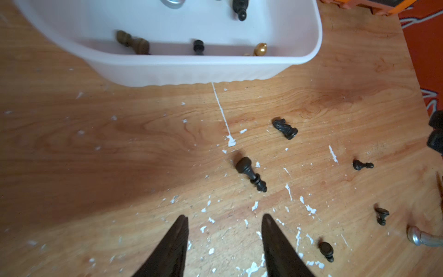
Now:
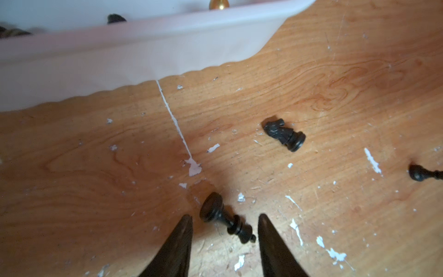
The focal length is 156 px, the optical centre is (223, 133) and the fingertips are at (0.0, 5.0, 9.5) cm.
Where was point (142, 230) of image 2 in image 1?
[199, 176]
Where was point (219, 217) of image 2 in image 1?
[248, 172]
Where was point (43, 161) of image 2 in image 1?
[142, 122]
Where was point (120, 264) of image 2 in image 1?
[184, 196]
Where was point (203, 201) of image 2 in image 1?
[236, 163]
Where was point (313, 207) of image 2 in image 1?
[298, 177]
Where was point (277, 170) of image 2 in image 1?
[279, 151]
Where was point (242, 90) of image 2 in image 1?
[261, 98]
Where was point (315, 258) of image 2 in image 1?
[299, 209]
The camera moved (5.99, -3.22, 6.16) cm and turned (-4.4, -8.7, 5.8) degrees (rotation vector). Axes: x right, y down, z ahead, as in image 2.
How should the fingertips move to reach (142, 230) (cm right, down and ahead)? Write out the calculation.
In image 1: (199, 176)
Lens distortion: small
Without the rotation = (199, 176) rotated by (4.4, 8.7, -5.8) degrees = (227, 164)
Parallax in x = 227 - 142 = 85 px
Pixels from centre = 227 - 223 = 4 px
Depth = (focal length * move right - pixels from centre * move ahead) / parallax = (156 * 5.99 - 4 * 6.16) / 85 = (934.44 - 24.64) / 85 = 909.8 / 85 = 10.7 cm
Right of the camera: about -5.6 cm
Down from the camera: about 6.2 cm
Offset = (right, down, depth) - fingertips = (-5.6, 6.2, 10.7) - (0.0, 5.0, 9.5) = (-5.6, 1.2, 1.2) cm
Between the fingers? no
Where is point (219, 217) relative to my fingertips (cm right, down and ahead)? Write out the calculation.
In image 1: (248, 172)
Lens distortion: small
Without the rotation = (248, 172) rotated by (4.4, 8.7, -5.8) degrees = (276, 157)
Parallax in y = 157 - 217 = -60 px
Pixels from centre = 157 - 133 = 24 px
Depth = (focal length * move down - pixels from centre * move ahead) / parallax = (156 * (-3.22) - 24 * 6.16) / (-60) = (-502.32 - 147.84) / (-60) = -650.16 / (-60) = 10.8 cm
Right of the camera: about -0.3 cm
Down from the camera: about 5.4 cm
Offset = (right, down, depth) - fingertips = (-0.3, 5.4, 10.8) - (0.0, 5.0, 9.5) = (-0.3, 0.4, 1.3) cm
Between the fingers? maybe
